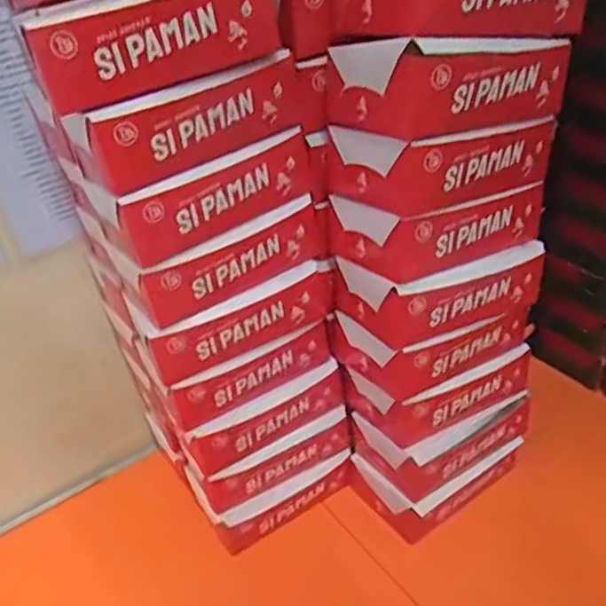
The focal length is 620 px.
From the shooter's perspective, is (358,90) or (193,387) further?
(193,387)

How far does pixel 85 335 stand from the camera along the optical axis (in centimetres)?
74.3

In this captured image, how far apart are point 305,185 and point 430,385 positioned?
0.233m

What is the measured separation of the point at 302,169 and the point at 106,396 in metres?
0.417

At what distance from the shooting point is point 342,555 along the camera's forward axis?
723 millimetres

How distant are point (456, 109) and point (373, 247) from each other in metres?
0.140

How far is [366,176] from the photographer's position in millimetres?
530

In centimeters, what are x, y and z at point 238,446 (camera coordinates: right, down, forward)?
(-6.9, 15.2, 66.0)

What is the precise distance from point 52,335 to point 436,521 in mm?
494

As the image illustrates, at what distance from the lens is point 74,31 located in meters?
0.418

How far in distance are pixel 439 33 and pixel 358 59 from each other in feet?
0.225

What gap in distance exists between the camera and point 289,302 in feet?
1.996

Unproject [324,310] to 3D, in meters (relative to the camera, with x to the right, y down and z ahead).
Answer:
(0.022, 0.008, 0.654)

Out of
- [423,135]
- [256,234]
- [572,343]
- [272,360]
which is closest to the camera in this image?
[423,135]

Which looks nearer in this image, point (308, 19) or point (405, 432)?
point (308, 19)

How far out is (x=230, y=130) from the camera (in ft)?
1.659

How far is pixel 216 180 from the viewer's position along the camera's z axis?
51.8 centimetres

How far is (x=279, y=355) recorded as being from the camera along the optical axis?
646mm

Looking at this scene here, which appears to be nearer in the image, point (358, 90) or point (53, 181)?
point (358, 90)

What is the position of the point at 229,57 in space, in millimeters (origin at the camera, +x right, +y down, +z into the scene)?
(-56, -186, 471)

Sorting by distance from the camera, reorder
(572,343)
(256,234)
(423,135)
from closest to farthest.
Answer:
(423,135) → (256,234) → (572,343)

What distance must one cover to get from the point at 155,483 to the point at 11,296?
0.297m

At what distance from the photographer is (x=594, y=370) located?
35.63 inches
